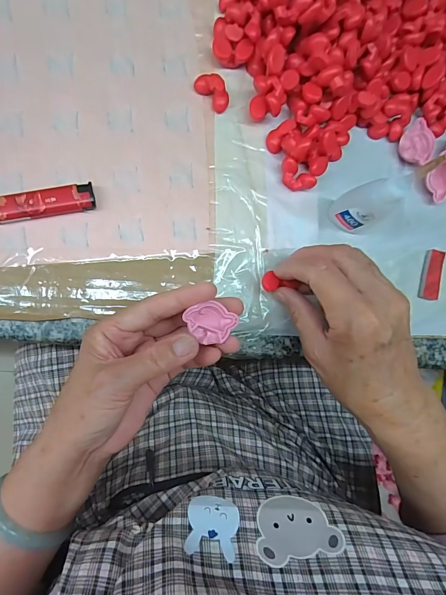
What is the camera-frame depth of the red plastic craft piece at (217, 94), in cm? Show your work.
Edge pixels: (197, 77), (227, 108)
Real size parallel to the image plane ≈ 3.4 cm
Apparent size = √((227 - 197)² + (108 - 77)²) = 43 px
Focal length ≈ 330 px
Depth = focal length · real size / apparent size = 330 · 3.4 / 43 = 26.1 cm
